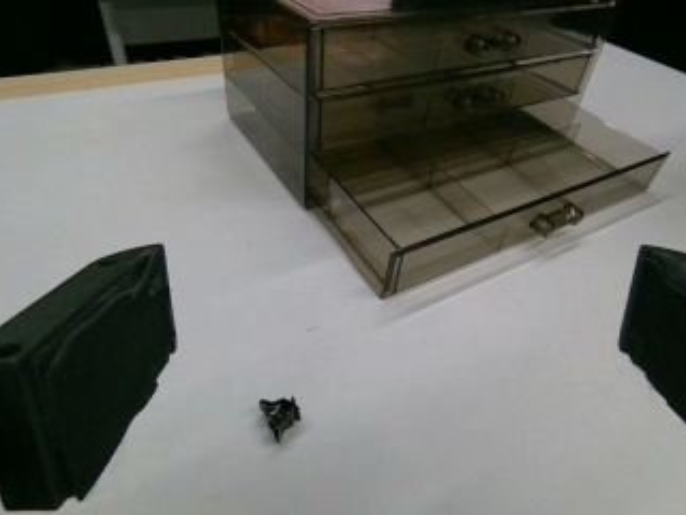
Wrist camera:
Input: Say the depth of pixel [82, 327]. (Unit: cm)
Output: 6.7
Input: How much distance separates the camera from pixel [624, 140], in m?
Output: 0.316
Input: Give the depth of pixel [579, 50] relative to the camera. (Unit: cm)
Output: 31.2
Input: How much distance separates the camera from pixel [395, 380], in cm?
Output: 19.3
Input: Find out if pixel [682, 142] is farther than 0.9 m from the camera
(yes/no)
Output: No.
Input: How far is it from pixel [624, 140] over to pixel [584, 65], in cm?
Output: 6.2
